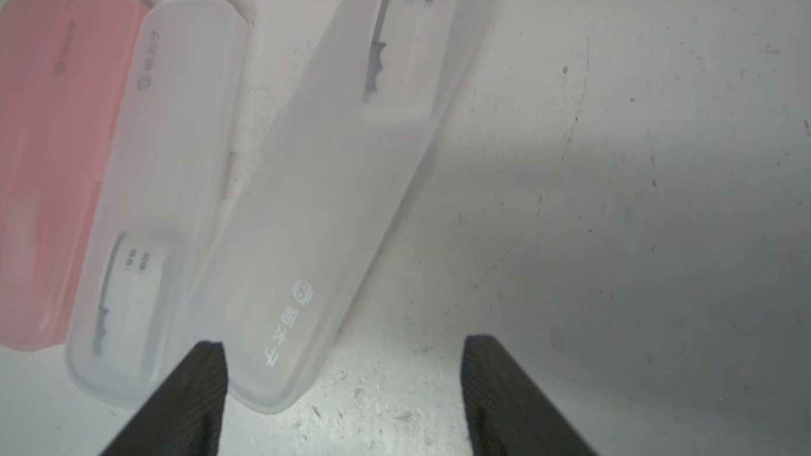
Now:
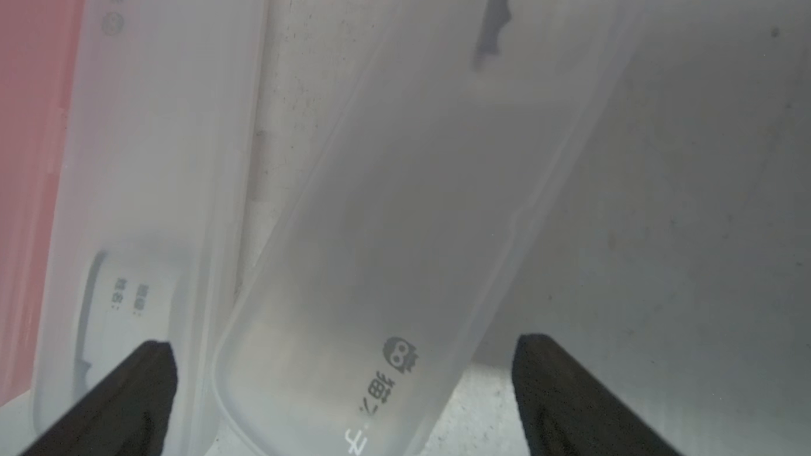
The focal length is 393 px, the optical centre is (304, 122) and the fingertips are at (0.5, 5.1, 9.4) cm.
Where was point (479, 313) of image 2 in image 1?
[360, 263]
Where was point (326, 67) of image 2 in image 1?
[274, 105]
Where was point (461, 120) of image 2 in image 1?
[353, 134]
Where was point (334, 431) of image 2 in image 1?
[258, 349]
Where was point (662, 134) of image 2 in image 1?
[488, 141]
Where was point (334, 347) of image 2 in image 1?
[263, 290]
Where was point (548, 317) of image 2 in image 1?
[417, 276]
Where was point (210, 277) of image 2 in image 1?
[190, 246]
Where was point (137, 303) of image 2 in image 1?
[141, 265]
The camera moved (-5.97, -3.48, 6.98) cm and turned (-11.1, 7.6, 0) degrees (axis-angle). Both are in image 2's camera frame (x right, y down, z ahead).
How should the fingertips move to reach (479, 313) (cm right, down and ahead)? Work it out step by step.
Same point in image 1: (360, 263)
Lens distortion: small
Without the rotation = (360, 263) rotated by (11.1, -7.6, 0) degrees = (306, 181)
Disparity in x = 306 - 479 = -173 px
Pixels from centre = 306 - 304 = 2 px
Depth = (focal length * move right - pixels from centre * move ahead) / disparity = (393 * (-5.97) - 2 * 6.98) / (-173) = (-2346.21 - 13.96) / (-173) = -2360.17 / (-173) = 13.6 cm
Right of the camera ≈ 6.0 cm
Down from the camera ≈ 6.2 cm
Offset = (right, down, depth) - fingertips = (6.0, 6.2, 13.6) - (0.5, 5.1, 9.4) = (5.5, 1.1, 4.2) cm
Would closing now pinch that exact spot? no
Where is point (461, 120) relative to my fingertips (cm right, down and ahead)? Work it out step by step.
Same point in image 1: (353, 134)
Lens distortion: small
Without the rotation = (353, 134) rotated by (11.1, -7.6, 0) degrees = (301, 57)
Disparity in x = 301 - 461 = -160 px
Pixels from centre = 301 - 304 = -3 px
Depth = (focal length * move right - pixels from centre * move ahead) / disparity = (393 * (-5.97) - (-3) * 6.98) / (-160) = (-2346.21 - (-20.94)) / (-160) = -2325.27 / (-160) = 14.5 cm
Right of the camera = (x - centre x) * depth / focal length = (461 - 304) * 14.5 / 393 = 5.8 cm
Down from the camera = (y - centre y) * depth / focal length = (120 - 122) * 14.5 / 393 = -0.1 cm
Offset = (right, down, depth) - fingertips = (5.8, -0.1, 14.5) - (0.5, 5.1, 9.4) = (5.3, -5.2, 5.1) cm
Would closing now pinch that exact spot? no
